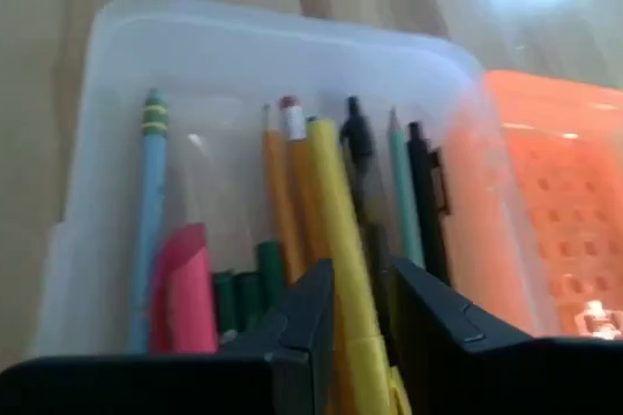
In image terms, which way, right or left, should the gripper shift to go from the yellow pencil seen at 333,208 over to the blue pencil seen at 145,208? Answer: Left
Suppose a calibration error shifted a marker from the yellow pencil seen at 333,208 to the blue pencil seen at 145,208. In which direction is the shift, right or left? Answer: Left
